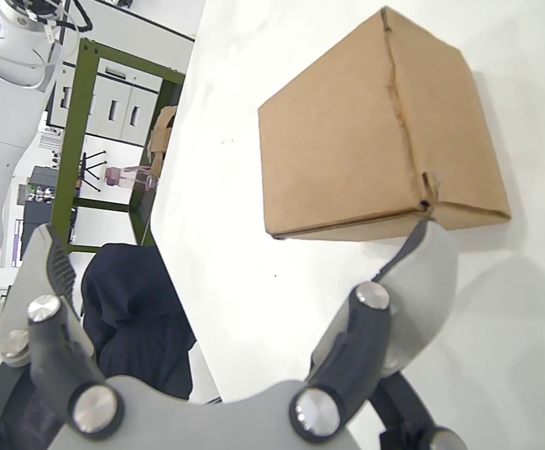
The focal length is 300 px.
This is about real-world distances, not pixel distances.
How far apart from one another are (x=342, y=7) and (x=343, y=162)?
0.181 metres

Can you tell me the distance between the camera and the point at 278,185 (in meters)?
0.156

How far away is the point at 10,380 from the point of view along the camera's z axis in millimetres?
64

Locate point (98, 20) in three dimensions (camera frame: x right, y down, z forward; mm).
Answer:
(-745, -889, 1086)

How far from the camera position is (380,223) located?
12.2 centimetres

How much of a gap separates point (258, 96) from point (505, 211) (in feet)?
0.810

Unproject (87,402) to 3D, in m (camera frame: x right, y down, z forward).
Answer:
(-0.036, 0.035, 0.052)

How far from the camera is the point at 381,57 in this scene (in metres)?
0.114

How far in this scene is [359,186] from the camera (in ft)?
0.389

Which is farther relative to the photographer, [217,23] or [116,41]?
[116,41]

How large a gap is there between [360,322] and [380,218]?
0.050 metres

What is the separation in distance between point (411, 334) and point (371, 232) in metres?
0.071

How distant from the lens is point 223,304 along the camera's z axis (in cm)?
34.5

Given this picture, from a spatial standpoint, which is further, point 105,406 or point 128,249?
point 128,249

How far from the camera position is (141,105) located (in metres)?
1.589

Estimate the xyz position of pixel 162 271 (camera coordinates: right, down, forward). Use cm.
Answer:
(-25.5, 11.0, 65.2)

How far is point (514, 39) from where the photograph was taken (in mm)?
146

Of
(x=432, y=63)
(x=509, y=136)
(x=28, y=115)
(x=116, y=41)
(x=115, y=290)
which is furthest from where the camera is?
(x=116, y=41)

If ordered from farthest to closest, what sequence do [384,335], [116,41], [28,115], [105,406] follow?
[116,41], [28,115], [384,335], [105,406]

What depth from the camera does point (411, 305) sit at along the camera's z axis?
0.082 meters

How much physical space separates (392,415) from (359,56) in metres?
0.125

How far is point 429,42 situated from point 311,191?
84 mm

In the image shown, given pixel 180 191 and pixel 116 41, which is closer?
pixel 180 191
